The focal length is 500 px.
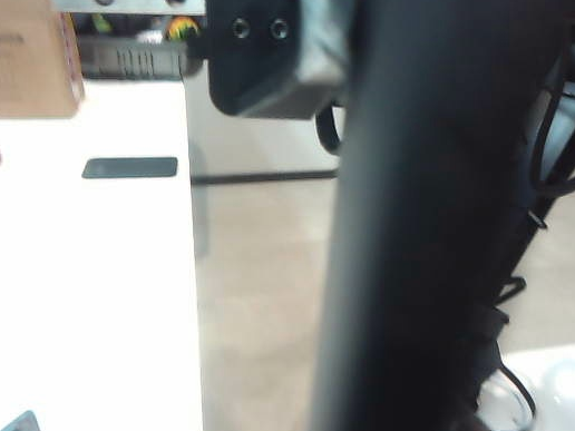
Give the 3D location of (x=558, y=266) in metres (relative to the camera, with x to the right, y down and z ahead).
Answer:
(1.095, 0.207, 2.053)

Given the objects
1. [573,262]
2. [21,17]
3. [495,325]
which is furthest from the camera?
[573,262]

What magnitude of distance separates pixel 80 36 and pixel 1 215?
26.55 inches

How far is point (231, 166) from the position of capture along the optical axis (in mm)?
2453

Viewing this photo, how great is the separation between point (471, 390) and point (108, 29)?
130.2 cm

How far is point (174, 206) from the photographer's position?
2.757ft

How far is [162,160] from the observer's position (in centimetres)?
97.6

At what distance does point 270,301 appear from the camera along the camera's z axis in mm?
1761

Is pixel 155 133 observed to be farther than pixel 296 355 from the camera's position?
No

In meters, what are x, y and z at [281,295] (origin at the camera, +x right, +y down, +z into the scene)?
(-0.022, 0.285, 1.788)

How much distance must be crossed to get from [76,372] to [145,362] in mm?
71

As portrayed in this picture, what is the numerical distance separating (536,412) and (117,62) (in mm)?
1226

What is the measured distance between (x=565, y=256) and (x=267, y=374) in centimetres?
139.7

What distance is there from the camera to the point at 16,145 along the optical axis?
100.6cm

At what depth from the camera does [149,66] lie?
53.26 inches

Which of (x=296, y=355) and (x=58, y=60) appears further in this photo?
(x=296, y=355)

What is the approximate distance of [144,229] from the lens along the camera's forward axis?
0.776 meters

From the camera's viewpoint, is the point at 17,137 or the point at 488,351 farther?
the point at 17,137

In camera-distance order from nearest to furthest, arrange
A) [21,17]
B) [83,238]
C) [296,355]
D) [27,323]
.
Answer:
[27,323], [83,238], [21,17], [296,355]

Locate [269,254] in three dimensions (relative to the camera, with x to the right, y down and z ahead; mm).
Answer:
(-73, 155, 1998)

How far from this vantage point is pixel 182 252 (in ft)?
2.395

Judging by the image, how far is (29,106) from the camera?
42.41 inches

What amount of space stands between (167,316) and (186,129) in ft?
1.936
